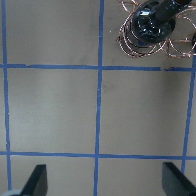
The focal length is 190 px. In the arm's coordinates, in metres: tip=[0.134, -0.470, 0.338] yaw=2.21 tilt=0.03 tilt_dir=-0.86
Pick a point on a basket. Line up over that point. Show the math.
Basket: pixel (179, 46)
Going straight down, the gripper lands at: (97, 107)
Offset right in the picture ≈ 0.206 m
Offset up in the picture ≈ 0.156 m
Picture right, in the arm's axes = (cos(yaw), sin(yaw)) = (cos(2.21), sin(2.21)) = (-0.597, 0.803)
Picture up, in the arm's axes = (-sin(yaw), cos(yaw)) = (-0.803, -0.597)
Move = offset right * picture right + offset up * picture up = 0.206 * (-0.597, 0.803) + 0.156 * (-0.803, -0.597) = (-0.248, 0.072) m
Goal = tip + move = (0.134, -0.470) + (-0.248, 0.072) = (-0.114, -0.398) m
Length of the move = sqrt((-0.248)^2 + 0.072^2) = 0.258 m
Already lined up (within 0.02 m)? 0.258 >= 0.02, so no
